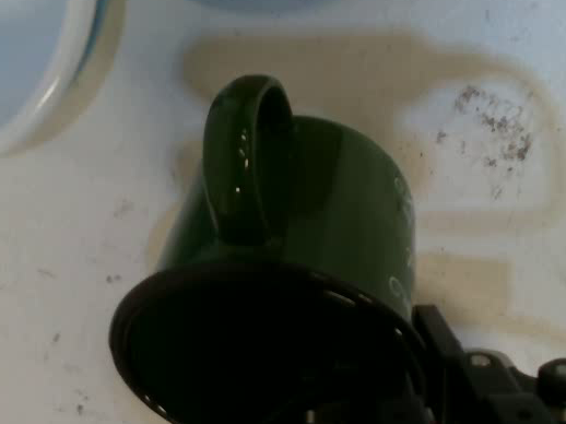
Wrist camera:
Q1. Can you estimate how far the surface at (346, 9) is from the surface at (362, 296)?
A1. Going straight from the surface at (362, 296) to the surface at (346, 9) covers 6.1 in.

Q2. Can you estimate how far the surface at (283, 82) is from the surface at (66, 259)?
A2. Going straight from the surface at (66, 259) to the surface at (283, 82) covers 5.0 in.

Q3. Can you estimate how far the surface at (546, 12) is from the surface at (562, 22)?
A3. Going straight from the surface at (562, 22) to the surface at (546, 12) covers 0.3 in.

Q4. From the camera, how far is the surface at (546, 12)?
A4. The picture puts the surface at (546, 12) at a depth of 9.8 in.

